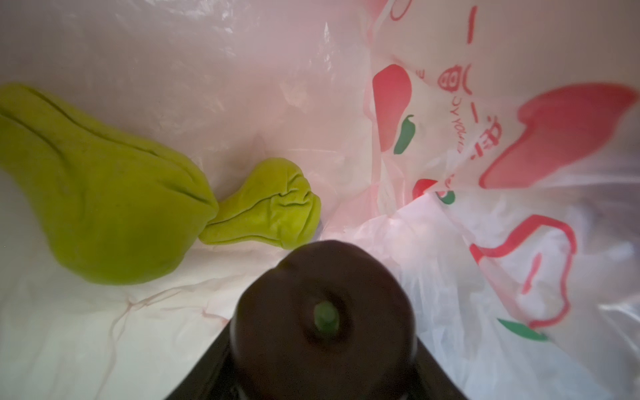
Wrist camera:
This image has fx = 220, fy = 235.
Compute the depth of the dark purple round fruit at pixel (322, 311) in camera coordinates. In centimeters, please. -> It's 6.3 cm away.
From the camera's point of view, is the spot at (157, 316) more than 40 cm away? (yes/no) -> No.
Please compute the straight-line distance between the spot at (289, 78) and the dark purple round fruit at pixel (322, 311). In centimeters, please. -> Straight line: 18.5 cm.
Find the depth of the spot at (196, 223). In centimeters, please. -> 11.5 cm or so.
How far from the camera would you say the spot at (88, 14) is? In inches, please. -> The spot at (88, 14) sits about 4.1 in away.
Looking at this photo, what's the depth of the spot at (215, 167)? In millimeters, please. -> I'd estimate 164 mm.
